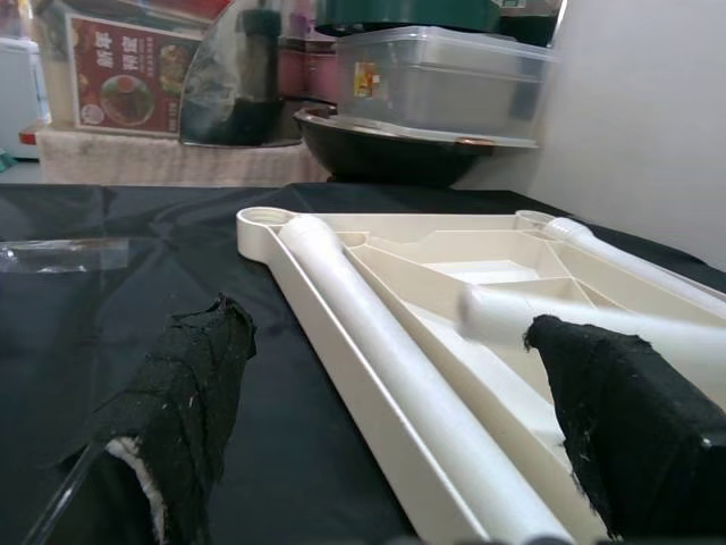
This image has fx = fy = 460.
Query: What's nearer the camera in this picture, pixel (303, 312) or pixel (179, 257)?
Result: pixel (303, 312)
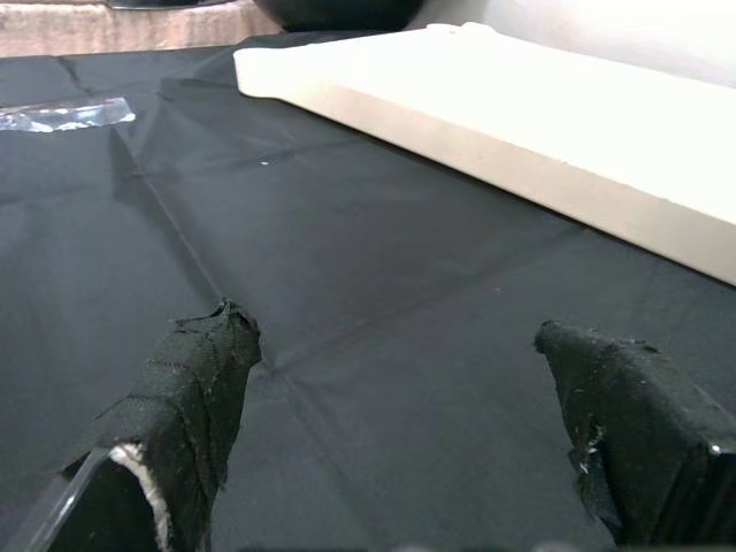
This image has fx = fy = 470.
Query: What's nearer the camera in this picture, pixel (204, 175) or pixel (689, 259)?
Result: pixel (689, 259)
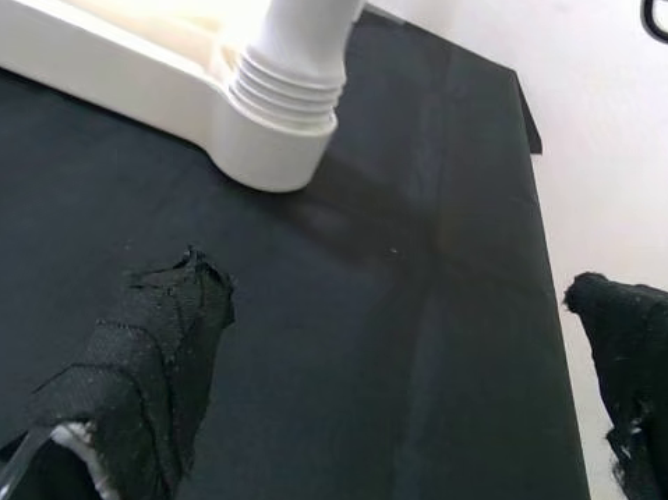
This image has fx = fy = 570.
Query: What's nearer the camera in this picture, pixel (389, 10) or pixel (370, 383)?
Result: pixel (370, 383)
